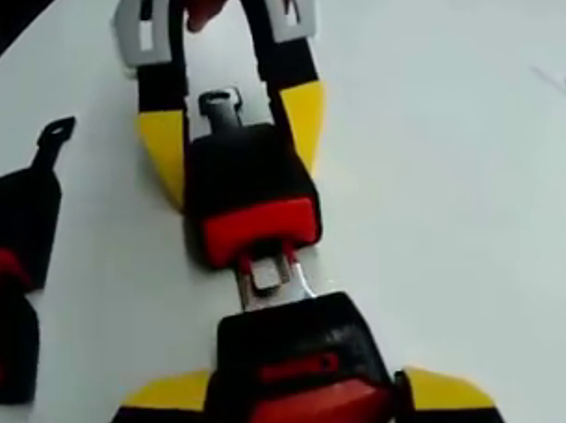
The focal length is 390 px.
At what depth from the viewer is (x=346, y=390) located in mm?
99

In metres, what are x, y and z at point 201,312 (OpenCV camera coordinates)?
(-0.032, 0.040, 0.148)

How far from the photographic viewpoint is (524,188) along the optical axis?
0.610 ft

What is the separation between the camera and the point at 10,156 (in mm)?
237

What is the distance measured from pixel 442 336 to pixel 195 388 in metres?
0.09

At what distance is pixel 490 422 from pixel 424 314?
0.07 meters

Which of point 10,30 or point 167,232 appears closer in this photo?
point 167,232

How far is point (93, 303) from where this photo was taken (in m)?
0.15

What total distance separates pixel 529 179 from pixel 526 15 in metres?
0.40

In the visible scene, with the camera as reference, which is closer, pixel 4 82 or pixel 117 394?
pixel 117 394

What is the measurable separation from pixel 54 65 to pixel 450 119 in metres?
0.39

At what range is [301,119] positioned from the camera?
0.18m

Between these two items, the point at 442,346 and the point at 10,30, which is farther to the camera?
the point at 10,30

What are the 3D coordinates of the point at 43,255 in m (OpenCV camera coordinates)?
(-0.112, 0.021, 0.159)

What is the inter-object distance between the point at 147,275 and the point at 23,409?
0.268ft

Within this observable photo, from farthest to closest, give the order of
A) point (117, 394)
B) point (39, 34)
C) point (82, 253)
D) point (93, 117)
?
point (39, 34), point (93, 117), point (82, 253), point (117, 394)

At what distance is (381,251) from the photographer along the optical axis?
0.540 ft

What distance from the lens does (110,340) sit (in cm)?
14.0

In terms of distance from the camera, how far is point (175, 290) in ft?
0.51

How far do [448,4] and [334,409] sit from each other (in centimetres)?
50.4

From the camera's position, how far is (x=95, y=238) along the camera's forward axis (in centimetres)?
17.8

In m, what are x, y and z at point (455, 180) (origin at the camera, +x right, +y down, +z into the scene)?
(0.091, -0.016, 0.192)

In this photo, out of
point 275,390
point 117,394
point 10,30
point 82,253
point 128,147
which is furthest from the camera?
point 10,30
